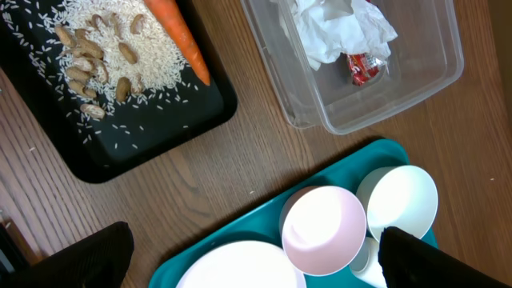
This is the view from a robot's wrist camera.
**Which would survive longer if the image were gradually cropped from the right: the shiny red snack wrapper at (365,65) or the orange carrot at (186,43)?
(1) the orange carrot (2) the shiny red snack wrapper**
1

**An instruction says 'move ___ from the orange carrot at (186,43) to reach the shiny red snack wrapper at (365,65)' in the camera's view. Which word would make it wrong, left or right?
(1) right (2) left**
2

